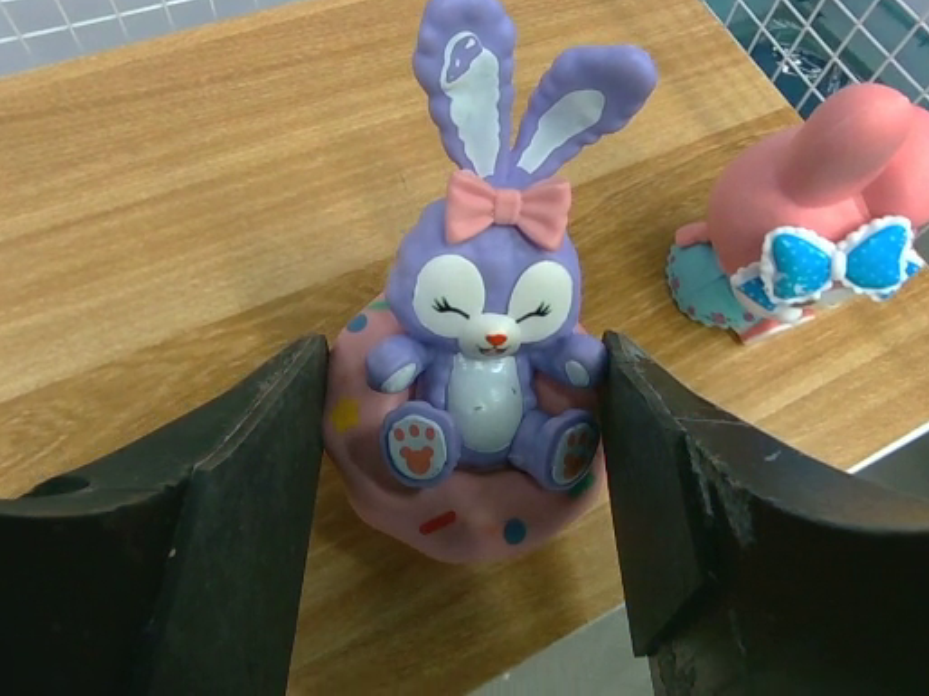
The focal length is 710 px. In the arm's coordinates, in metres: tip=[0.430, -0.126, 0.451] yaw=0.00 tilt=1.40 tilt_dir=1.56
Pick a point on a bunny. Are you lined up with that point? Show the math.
Bunny: pixel (481, 293)
Going straight down, the gripper lands at: (461, 354)
Gap right in the picture ≈ 0.001 m
Gap up in the picture ≈ -0.003 m
Picture right, in the arm's axes = (cos(yaw), sin(yaw)) = (cos(0.00), sin(0.00)) = (1.000, 0.000)
Picture up, in the arm's axes = (-sin(yaw), cos(yaw)) = (0.000, 1.000)
Move = gap right × picture right + gap up × picture up = 0.001 × (1.000, 0.000) + (-0.003) × (0.000, 1.000) = (0.001, -0.003) m
New position = tip + move = (0.430, -0.126) + (0.001, -0.003) = (0.431, -0.129) m
Distance to move = √(0.001² + (-0.003)²) = 0.003 m
Lined up (within 0.02 m)? 0.003 < 0.02, so yes
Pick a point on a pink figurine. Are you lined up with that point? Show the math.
Pink figurine: pixel (816, 216)
Going straight down, the gripper lands at: (461, 354)
Gap right in the picture ≈ 0.065 m
Gap up in the picture ≈ 0.017 m
Picture right, in the arm's axes = (cos(yaw), sin(yaw)) = (cos(0.00), sin(0.00)) = (1.000, 0.000)
Picture up, in the arm's axes = (-sin(yaw), cos(yaw)) = (0.000, 1.000)
Move = gap right × picture right + gap up × picture up = 0.065 × (1.000, 0.000) + 0.017 × (0.000, 1.000) = (0.065, 0.017) m
New position = tip + move = (0.430, -0.126) + (0.065, 0.017) = (0.495, -0.109) m
Distance to move = √(0.065² + 0.017²) = 0.067 m
Lined up (within 0.02 m)? 0.067 ≥ 0.02, so no
